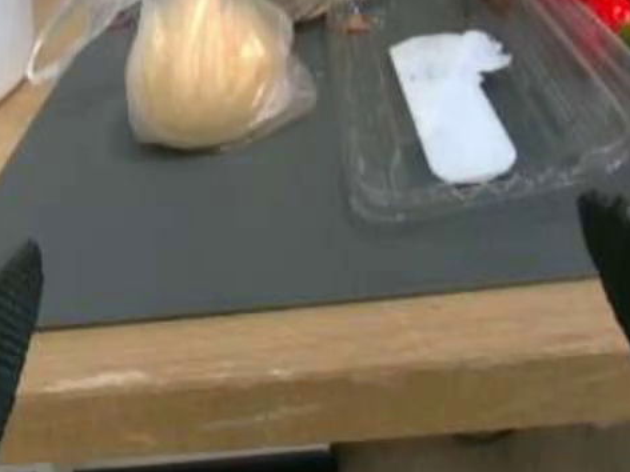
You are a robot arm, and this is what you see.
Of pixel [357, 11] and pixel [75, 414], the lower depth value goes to pixel [75, 414].
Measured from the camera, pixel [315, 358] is 20.5 cm away.
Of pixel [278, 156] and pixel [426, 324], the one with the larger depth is pixel [278, 156].
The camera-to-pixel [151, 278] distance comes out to 23.8 cm.
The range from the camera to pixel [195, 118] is 29.1 cm.
